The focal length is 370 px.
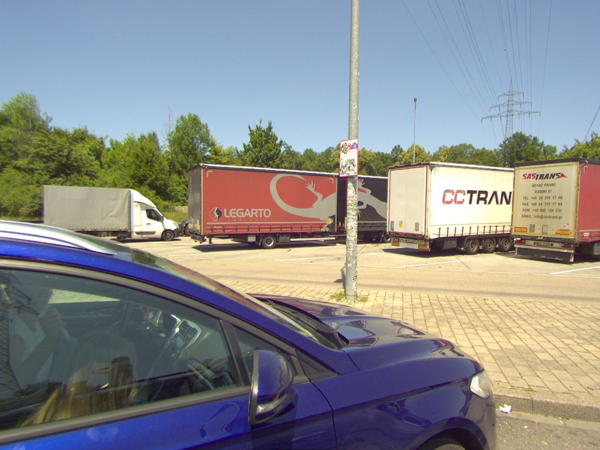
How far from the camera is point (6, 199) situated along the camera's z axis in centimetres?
2849

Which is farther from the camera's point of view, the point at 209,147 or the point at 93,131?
the point at 93,131

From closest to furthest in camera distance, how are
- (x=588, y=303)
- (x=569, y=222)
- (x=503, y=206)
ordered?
(x=588, y=303)
(x=569, y=222)
(x=503, y=206)

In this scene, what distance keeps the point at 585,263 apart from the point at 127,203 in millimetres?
22954

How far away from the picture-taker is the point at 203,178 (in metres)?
17.3

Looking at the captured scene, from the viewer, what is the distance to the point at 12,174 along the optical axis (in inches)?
1415

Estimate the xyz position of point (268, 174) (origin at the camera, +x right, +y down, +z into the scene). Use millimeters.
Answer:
(-1606, -2493, 19027)

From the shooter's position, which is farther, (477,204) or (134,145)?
(134,145)

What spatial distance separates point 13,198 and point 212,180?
2092 centimetres

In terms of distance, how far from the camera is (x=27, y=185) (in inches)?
1119

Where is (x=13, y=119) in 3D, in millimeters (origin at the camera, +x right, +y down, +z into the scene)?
(-30478, -10779, 39679)

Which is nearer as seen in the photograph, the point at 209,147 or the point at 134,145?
the point at 134,145

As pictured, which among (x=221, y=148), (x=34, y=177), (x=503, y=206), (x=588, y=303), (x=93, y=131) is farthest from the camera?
(x=93, y=131)

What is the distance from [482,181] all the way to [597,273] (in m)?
6.75

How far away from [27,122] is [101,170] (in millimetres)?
10151

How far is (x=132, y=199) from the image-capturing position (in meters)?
22.5

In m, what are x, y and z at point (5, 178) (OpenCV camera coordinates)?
(-27.84, -4.21, 35.15)

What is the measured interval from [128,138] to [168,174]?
31.9 ft

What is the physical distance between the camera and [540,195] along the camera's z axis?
15.2 metres

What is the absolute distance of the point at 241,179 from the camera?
59.9 ft

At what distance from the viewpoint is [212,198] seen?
57.7 feet

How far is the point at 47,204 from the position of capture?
66.8ft

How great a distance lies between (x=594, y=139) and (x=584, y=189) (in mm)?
30746
